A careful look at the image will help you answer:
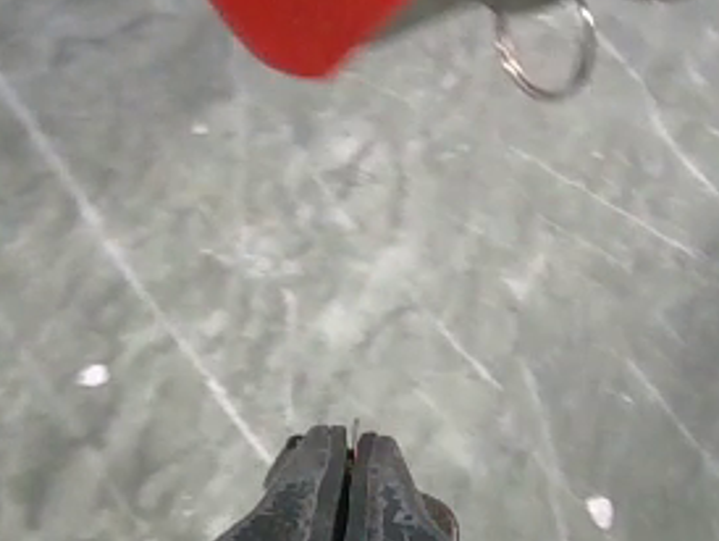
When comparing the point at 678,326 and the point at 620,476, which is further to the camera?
the point at 678,326

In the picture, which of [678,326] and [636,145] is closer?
[678,326]

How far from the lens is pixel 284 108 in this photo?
36.7 cm

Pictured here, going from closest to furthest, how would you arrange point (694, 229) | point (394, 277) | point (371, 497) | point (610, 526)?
point (371, 497) → point (610, 526) → point (394, 277) → point (694, 229)

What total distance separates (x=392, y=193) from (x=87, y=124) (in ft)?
0.339

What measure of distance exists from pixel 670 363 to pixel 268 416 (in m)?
0.145

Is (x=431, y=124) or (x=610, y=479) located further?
(x=431, y=124)

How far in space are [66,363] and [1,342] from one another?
1.9cm

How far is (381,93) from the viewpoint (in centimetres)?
38.3

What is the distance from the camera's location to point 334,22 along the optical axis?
136 millimetres

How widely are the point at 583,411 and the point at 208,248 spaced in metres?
0.133

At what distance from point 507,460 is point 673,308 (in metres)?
0.095

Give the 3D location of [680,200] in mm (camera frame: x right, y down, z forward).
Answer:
(125, -27, 397)

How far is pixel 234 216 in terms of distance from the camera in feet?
1.106

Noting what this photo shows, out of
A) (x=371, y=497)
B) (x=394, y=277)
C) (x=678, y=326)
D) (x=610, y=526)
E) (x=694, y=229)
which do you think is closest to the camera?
(x=371, y=497)

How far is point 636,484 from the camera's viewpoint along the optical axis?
1.067ft

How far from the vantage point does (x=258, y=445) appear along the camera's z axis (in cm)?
29.8

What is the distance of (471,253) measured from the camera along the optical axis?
35.5 centimetres

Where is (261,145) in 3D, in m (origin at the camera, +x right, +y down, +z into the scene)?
(-0.033, -0.042, 0.355)

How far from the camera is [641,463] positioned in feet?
1.083

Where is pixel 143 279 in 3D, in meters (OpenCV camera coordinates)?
(-0.066, 0.003, 0.316)

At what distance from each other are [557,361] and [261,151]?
12.3 centimetres

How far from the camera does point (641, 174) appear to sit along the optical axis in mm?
398
